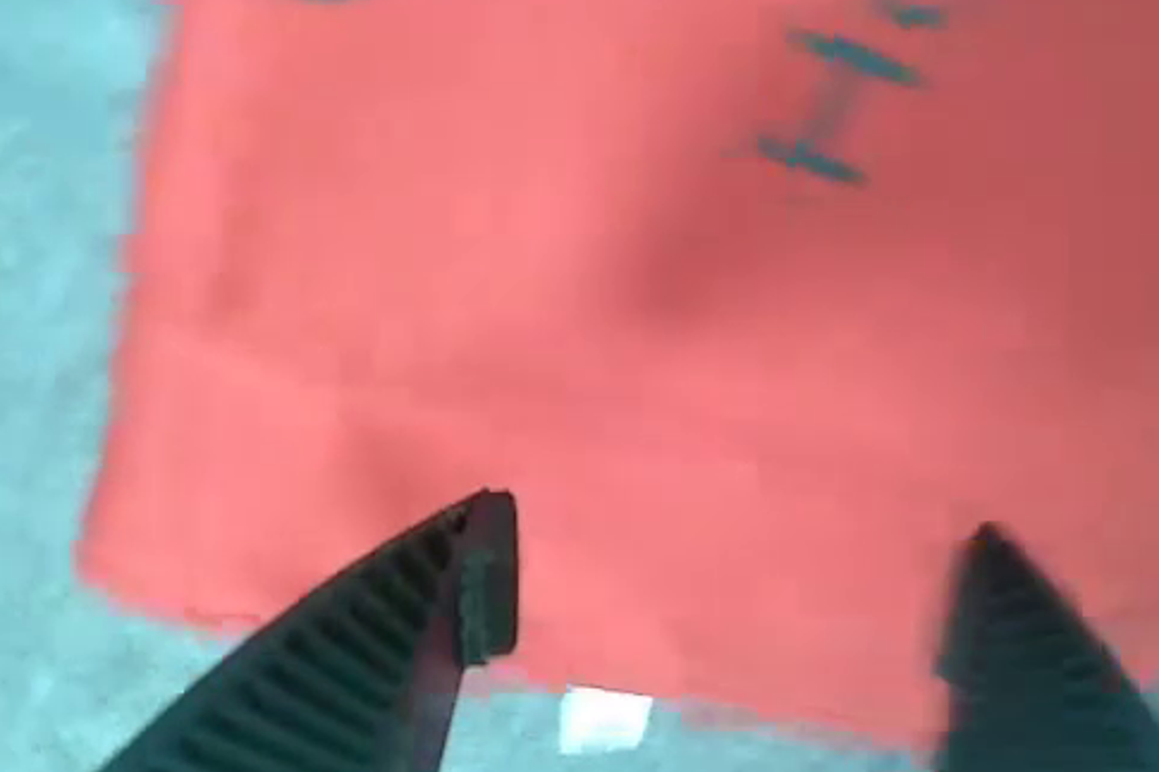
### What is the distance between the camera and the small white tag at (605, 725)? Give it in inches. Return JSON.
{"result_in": 8}

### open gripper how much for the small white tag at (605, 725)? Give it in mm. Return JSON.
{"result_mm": 16}

